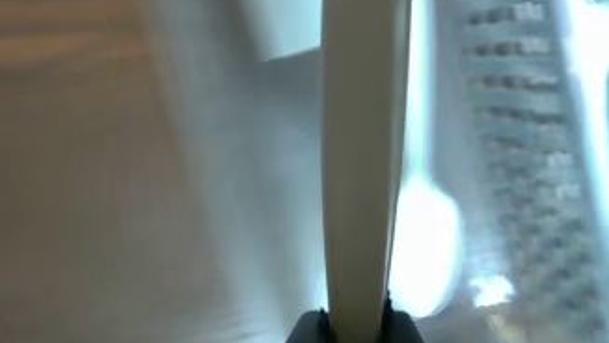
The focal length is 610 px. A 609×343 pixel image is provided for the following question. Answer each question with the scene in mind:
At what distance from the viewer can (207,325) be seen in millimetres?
298

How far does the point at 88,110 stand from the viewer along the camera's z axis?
27.5cm

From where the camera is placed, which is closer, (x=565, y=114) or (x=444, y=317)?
(x=565, y=114)

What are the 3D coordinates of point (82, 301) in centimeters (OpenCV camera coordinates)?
(-10.2, 5.9, 29.1)

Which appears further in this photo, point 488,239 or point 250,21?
point 488,239

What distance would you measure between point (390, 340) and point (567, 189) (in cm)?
24.2

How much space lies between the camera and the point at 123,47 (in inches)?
10.69

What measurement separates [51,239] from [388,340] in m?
0.238

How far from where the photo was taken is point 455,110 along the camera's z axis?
0.935 feet

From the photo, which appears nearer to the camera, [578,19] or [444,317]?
[578,19]

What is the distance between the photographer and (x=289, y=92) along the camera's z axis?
0.918 feet

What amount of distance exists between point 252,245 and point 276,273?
18 mm

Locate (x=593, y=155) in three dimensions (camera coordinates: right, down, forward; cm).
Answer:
(14.3, -0.8, 28.9)

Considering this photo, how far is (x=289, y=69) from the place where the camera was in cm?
27.8

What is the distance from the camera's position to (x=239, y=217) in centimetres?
29.0

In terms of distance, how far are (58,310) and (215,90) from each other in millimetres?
125

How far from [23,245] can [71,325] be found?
0.043 m

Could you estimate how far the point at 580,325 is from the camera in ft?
1.001

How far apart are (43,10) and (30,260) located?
11.2cm

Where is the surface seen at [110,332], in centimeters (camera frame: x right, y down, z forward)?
(-9.0, 7.5, 29.5)

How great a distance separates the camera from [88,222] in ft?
0.934
